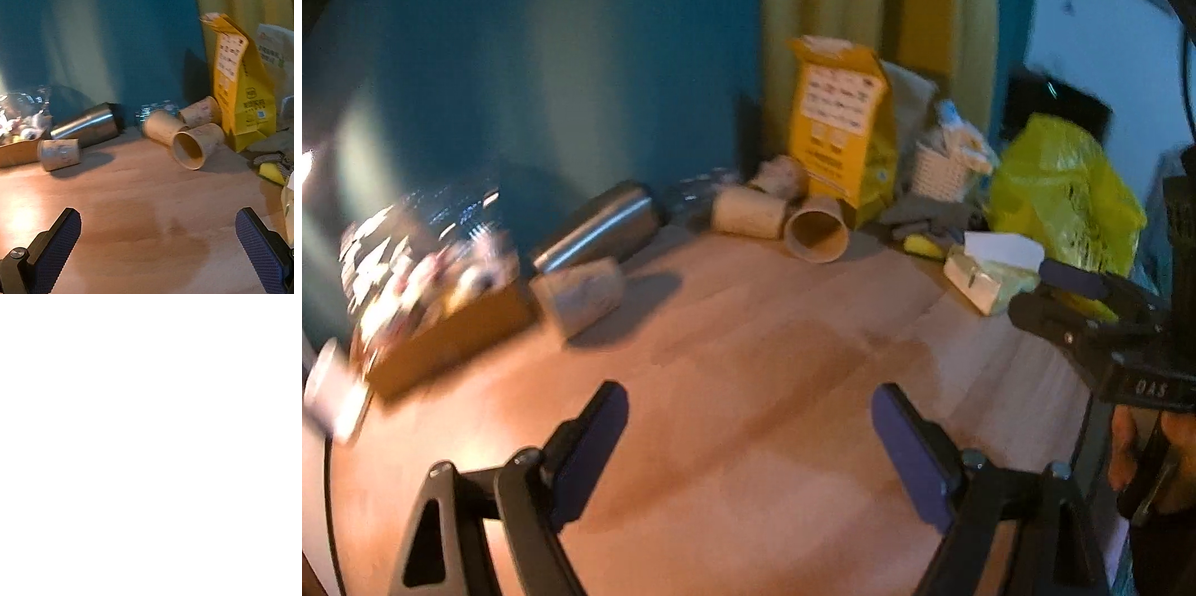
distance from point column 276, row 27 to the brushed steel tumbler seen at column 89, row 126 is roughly 46.8 centimetres
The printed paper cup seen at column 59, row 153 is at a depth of 41.5 centimetres.
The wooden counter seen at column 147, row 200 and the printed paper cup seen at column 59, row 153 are 21.4 centimetres apart.
